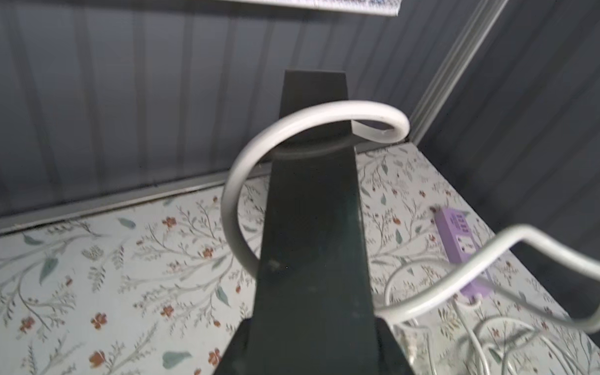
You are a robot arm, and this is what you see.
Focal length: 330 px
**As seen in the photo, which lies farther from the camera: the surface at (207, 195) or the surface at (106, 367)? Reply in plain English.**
Between the surface at (207, 195) and the surface at (106, 367), the greater distance from the camera belongs to the surface at (207, 195).

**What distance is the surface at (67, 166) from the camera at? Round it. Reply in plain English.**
The camera's distance to the surface at (67, 166) comes out to 47 centimeters.

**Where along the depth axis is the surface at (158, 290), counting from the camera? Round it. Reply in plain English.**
Seen from the camera, the surface at (158, 290) lies at a depth of 46 centimeters.

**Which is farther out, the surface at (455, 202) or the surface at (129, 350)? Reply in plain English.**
Comparing the surface at (455, 202) with the surface at (129, 350), the object at greater depth is the surface at (455, 202).

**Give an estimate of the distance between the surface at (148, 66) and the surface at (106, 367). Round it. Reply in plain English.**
Between the surface at (148, 66) and the surface at (106, 367), the distance is 33 centimeters.

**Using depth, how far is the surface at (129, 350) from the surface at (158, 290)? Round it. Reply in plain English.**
The direct distance between the surface at (129, 350) and the surface at (158, 290) works out to 7 centimeters.

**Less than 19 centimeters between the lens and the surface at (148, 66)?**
No

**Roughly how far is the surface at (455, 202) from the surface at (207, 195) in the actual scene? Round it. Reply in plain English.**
Measured point to point, the surface at (455, 202) and the surface at (207, 195) are 53 centimeters apart.

